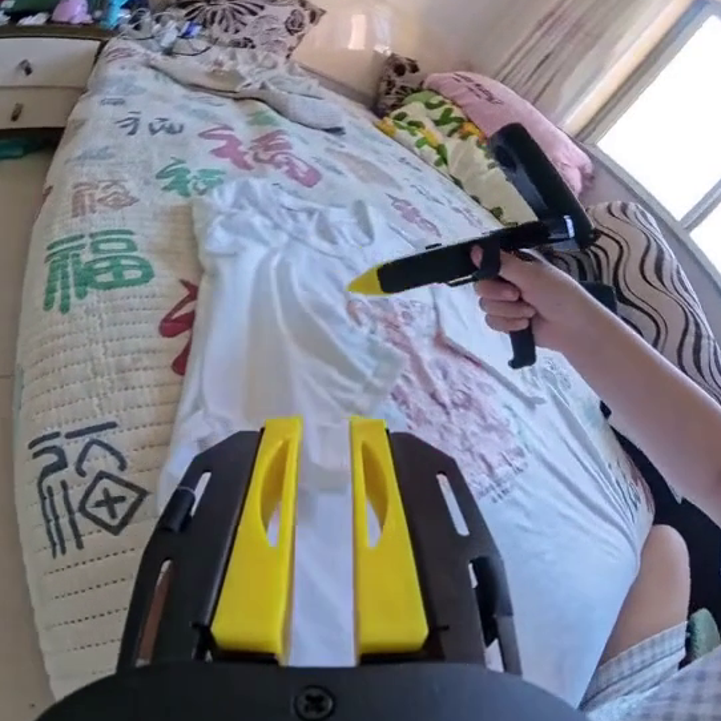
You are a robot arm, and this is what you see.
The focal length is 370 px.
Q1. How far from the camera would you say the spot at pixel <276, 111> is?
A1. 75.5 cm.

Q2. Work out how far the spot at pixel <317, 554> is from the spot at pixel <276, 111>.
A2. 91.3 cm.

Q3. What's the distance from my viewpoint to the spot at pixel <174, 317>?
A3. 23.7 cm.

